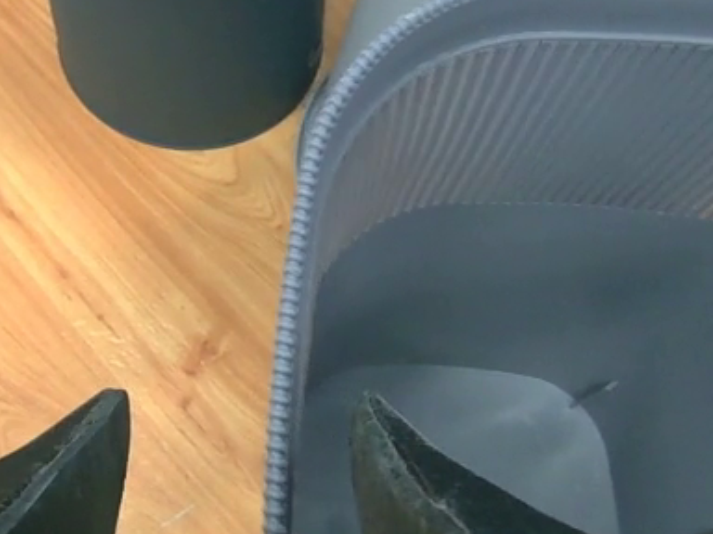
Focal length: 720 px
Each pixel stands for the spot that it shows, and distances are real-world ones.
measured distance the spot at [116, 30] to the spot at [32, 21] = 15 centimetres
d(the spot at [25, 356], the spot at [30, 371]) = 1 centimetre
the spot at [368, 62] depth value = 17 centimetres
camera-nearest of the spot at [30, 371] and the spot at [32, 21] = the spot at [30, 371]
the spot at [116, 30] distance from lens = 40 centimetres
